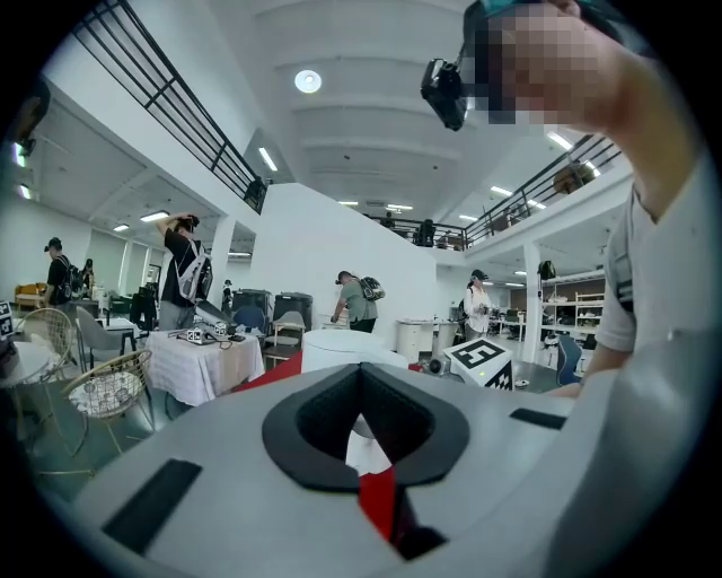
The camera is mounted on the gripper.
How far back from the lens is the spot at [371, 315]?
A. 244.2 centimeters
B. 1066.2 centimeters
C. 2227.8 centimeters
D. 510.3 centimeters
A.
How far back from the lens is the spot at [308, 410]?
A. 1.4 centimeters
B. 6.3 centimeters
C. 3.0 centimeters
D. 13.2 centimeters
B.
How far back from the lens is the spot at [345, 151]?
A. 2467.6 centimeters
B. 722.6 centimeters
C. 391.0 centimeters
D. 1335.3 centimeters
C.
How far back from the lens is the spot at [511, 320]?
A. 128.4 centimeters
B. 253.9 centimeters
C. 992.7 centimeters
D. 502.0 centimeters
D.
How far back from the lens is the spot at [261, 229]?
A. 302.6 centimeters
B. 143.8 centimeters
A.
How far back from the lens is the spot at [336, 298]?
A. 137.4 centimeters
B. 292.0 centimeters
B.
